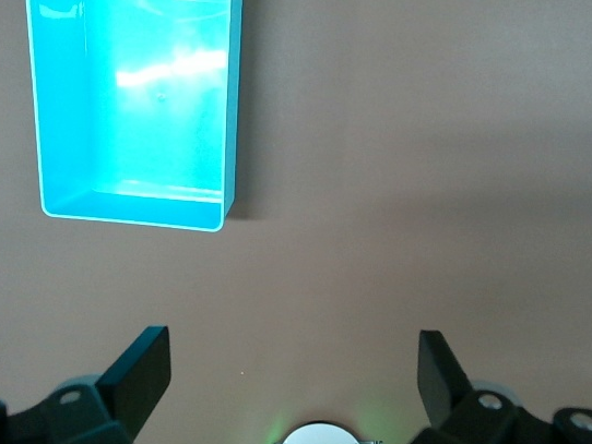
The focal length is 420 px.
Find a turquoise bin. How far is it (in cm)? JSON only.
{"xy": [134, 36], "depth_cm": 58.9}
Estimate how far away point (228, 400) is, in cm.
73.0
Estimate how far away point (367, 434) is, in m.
0.74
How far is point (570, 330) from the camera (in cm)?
67.4
